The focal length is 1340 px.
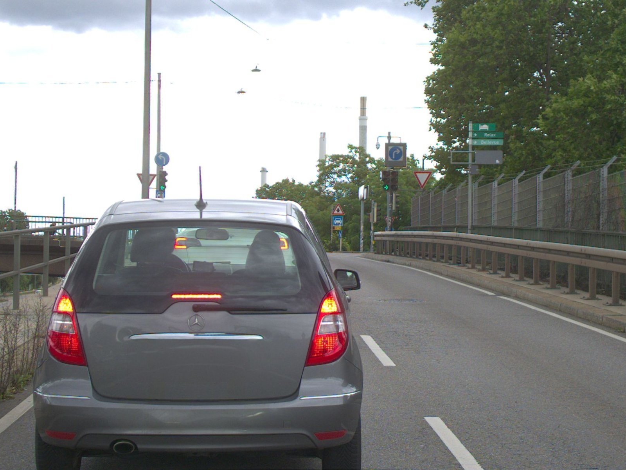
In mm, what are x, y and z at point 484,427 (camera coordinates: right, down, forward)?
(1236, 1374, 9674)

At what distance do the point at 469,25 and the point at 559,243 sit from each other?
1937cm

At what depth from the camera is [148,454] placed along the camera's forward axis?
671cm

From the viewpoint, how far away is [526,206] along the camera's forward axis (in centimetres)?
3118

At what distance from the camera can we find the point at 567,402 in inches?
426

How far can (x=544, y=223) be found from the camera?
2926cm

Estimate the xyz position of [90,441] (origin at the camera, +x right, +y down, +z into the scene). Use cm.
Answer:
(-111, 103, 668)

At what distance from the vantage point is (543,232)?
92.3 ft

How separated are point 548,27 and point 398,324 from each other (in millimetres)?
22090

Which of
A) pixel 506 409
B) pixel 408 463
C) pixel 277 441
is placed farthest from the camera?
pixel 506 409

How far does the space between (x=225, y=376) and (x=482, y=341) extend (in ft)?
29.6

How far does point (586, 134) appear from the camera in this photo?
35374mm

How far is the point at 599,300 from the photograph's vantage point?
20618 millimetres

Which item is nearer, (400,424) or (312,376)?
(312,376)

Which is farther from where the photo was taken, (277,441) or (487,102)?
(487,102)

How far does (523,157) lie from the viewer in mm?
40153

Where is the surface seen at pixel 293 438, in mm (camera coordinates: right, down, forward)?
(-98, 1017, 6749)

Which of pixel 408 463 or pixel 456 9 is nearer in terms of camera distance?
pixel 408 463

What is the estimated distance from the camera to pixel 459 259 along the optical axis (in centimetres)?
3543

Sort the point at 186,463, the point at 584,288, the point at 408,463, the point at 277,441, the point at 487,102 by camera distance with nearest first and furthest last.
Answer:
the point at 277,441 < the point at 186,463 < the point at 408,463 < the point at 584,288 < the point at 487,102

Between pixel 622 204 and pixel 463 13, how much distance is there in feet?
74.3

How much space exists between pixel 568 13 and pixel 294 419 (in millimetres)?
32258

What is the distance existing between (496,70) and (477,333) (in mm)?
22364
